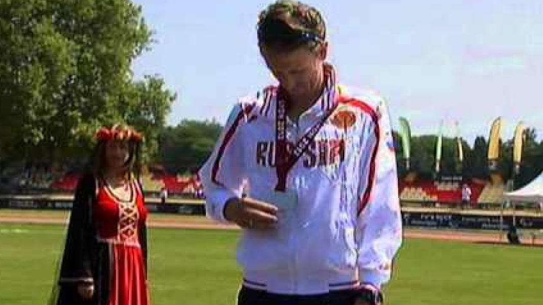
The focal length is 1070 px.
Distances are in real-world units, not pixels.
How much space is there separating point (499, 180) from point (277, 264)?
132 feet

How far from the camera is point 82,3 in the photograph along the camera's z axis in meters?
50.7

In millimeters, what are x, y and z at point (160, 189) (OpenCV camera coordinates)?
(-5797, 1933, 55396)

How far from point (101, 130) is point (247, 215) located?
366 cm

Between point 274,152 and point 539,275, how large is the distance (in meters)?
16.1

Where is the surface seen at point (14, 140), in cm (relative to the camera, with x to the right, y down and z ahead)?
(-1261, -59, 5205)

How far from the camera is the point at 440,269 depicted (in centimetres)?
1895

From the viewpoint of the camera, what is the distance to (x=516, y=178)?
29.2 meters

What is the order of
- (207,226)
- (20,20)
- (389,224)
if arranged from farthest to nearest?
(20,20) → (207,226) → (389,224)

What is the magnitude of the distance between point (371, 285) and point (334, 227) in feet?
0.58

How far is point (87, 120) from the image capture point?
176 feet

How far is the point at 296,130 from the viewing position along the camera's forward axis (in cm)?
290

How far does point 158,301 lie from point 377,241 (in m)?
9.88

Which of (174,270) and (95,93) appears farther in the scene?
(95,93)

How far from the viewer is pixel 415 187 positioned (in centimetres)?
3948

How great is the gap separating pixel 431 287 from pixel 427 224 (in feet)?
71.7

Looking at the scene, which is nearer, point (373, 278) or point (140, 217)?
point (373, 278)

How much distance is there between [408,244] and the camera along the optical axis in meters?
27.7

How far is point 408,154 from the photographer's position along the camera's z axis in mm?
11130

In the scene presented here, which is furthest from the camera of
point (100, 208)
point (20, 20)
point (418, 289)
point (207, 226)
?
point (20, 20)

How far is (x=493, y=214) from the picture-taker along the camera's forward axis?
37.2m

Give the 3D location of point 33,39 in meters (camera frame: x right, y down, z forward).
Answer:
(-11.32, -5.39, 50.44)

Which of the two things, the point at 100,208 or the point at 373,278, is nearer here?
the point at 373,278
